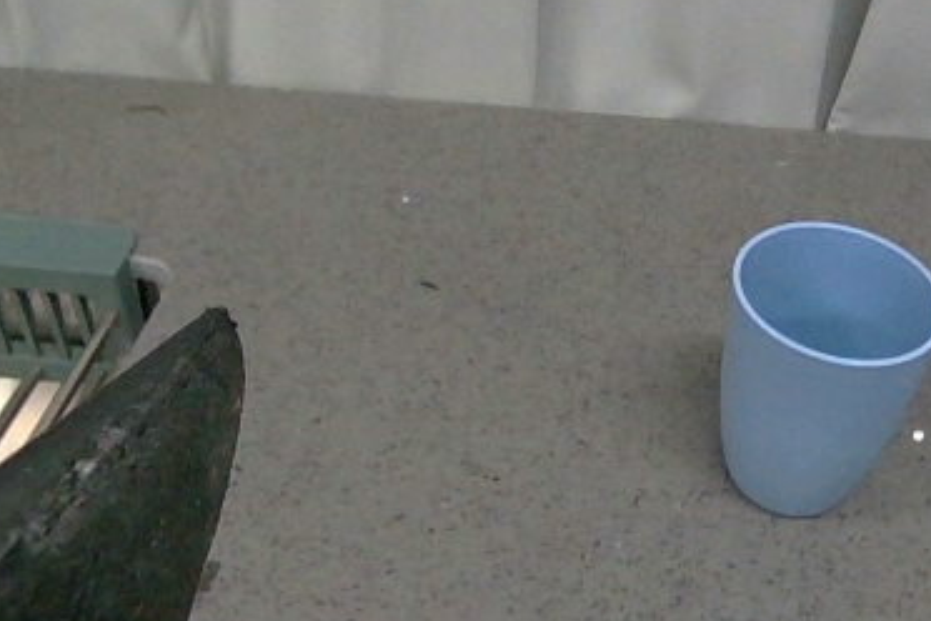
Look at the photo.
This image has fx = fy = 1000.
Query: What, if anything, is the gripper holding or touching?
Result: Nothing that can be seen.
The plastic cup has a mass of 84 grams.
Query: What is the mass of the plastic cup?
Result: The plastic cup has a mass of 84 grams.
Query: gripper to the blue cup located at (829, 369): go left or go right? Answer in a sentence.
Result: From the hand's current position, the blue cup located at (829, 369) is to the right.
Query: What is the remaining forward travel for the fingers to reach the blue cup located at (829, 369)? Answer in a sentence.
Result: For the fingertips to be even with the blue cup located at (829, 369), the arm must advance 0.183 m.
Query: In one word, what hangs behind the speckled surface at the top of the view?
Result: Curtain
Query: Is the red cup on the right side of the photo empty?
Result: The cup is blue; it appears empty.
